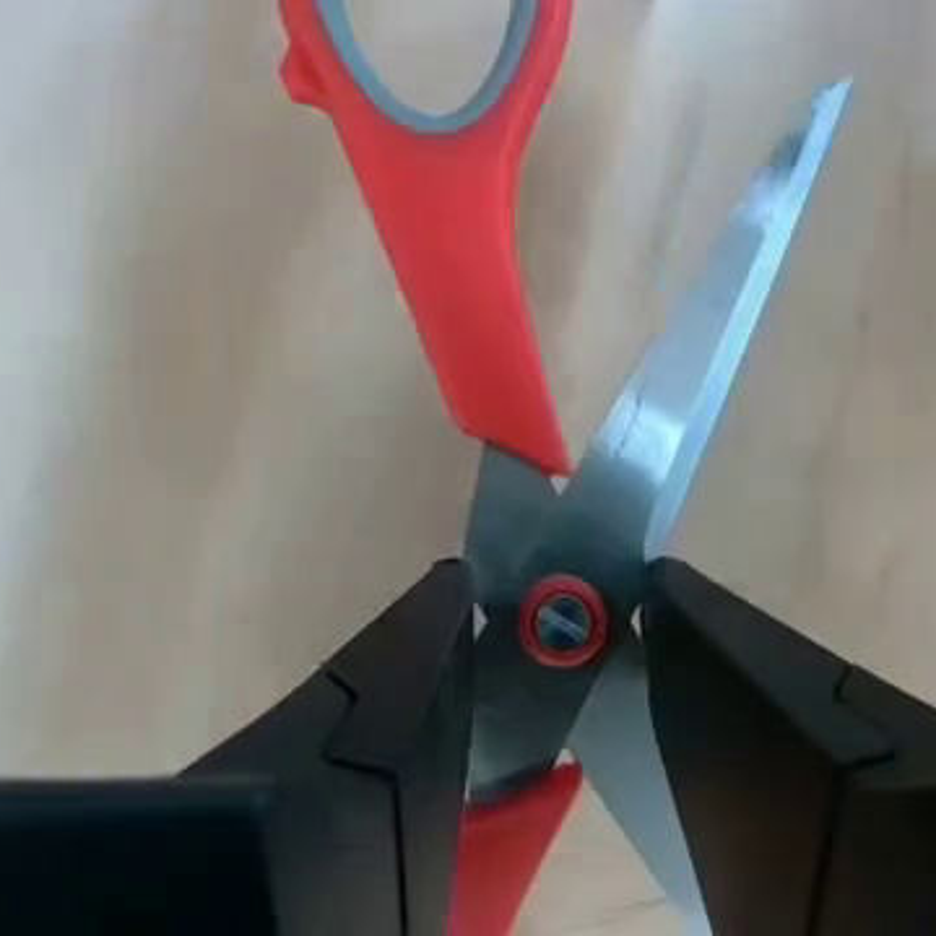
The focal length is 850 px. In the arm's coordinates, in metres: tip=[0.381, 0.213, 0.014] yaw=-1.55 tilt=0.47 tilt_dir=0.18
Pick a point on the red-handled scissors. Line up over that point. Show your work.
Red-handled scissors: pixel (560, 547)
Going straight down, the gripper lands at: (575, 608)
Error right in the image ≈ -0.002 m
Error up in the image ≈ 0.007 m
Image right, in the arm's axes = (cos(yaw), sin(yaw)) = (cos(-1.55), sin(-1.55)) = (0.021, -1.000)
Image up, in the arm's axes = (-sin(yaw), cos(yaw)) = (1.000, 0.021)
Move = error right × image right + error up × image up = -0.002 × (0.021, -1.000) + 0.007 × (1.000, 0.021) = (0.007, 0.002) m
Target = tip + move = (0.381, 0.213) + (0.007, 0.002) = (0.388, 0.215) m
Distance to move = √(0.007² + 0.002²) = 0.007 m
Lined up before moving (within 0.02 m)? 0.007 < 0.02, so yes
